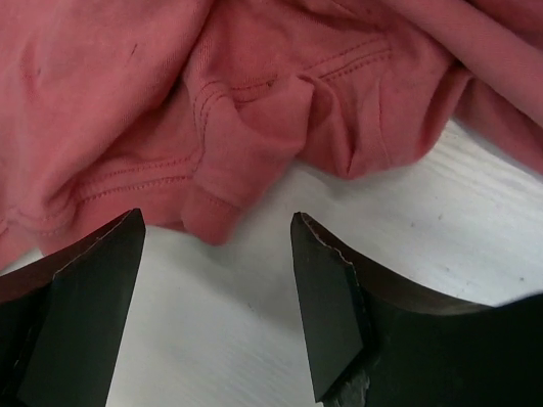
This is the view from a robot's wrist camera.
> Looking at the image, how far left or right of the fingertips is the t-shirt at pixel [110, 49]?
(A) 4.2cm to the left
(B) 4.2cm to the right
(A) 4.2cm to the left
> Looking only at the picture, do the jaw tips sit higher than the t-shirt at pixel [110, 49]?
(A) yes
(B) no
(B) no
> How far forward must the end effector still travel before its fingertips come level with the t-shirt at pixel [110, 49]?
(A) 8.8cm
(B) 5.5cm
(B) 5.5cm
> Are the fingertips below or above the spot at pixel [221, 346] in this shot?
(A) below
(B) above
(B) above
